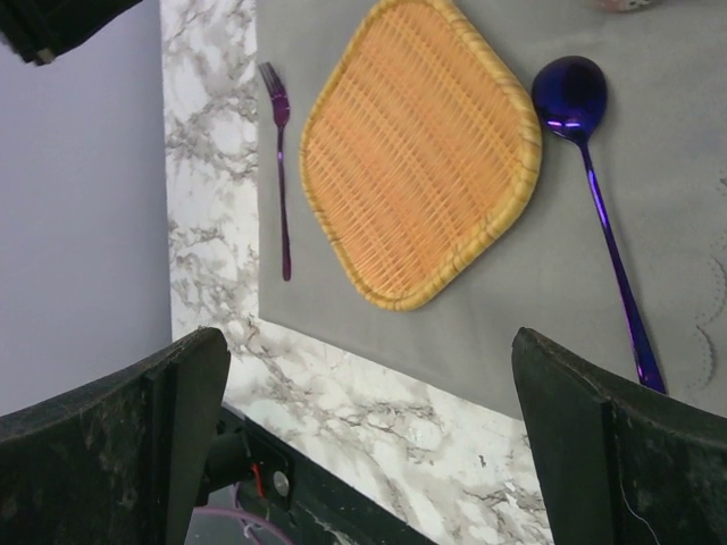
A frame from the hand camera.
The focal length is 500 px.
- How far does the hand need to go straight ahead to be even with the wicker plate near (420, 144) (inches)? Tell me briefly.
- Something like 9.1 in.
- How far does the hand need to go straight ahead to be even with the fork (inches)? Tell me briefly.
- Something like 14.5 in.
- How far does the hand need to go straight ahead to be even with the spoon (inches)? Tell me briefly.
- Something like 6.9 in.
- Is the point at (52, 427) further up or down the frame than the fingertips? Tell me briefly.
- In the frame, the point at (52, 427) appears further down.
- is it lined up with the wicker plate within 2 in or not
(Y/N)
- N
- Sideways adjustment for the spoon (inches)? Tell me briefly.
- 4.3 in right or so.
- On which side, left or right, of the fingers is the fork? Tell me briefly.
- Confirmed: left.
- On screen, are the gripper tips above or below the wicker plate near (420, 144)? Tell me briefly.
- The gripper tips appear below the wicker plate near (420, 144) in the frame.
